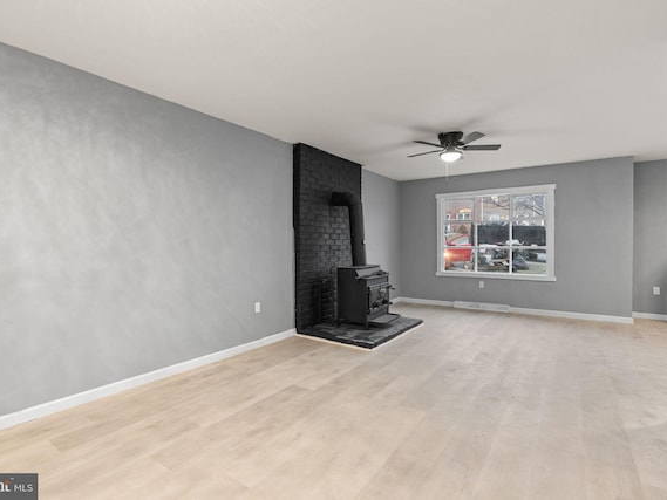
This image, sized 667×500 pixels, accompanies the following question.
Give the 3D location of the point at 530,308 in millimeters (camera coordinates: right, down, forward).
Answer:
(3259, 971, 5899)

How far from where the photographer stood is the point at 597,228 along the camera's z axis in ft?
17.6

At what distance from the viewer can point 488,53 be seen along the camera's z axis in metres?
2.39

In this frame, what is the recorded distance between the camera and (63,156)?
2.50m

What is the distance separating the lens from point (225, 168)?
12.0 ft

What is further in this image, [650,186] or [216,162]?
[650,186]

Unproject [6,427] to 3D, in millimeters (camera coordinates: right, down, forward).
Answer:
(-2053, 1119, 2220)

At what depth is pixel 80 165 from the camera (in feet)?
8.48

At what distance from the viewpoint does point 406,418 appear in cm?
235

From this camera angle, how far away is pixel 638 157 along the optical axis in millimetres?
5210

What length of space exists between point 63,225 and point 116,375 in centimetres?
120

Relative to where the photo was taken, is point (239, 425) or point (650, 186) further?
point (650, 186)

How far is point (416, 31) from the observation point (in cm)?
214

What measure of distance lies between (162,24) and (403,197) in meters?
5.67

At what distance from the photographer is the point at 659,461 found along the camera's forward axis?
1875mm

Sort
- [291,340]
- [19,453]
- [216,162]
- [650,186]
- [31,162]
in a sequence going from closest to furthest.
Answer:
[19,453], [31,162], [216,162], [291,340], [650,186]

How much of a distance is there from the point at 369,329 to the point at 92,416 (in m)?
2.99

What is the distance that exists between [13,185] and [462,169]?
573 centimetres

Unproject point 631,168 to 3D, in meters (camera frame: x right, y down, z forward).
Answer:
(4.28, -1.18, 5.13)

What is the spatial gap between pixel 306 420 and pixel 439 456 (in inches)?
33.3

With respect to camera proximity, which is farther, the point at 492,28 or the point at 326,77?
the point at 326,77

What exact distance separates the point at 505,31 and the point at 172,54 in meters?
2.13

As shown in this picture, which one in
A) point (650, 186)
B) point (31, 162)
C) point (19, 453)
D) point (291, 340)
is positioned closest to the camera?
point (19, 453)
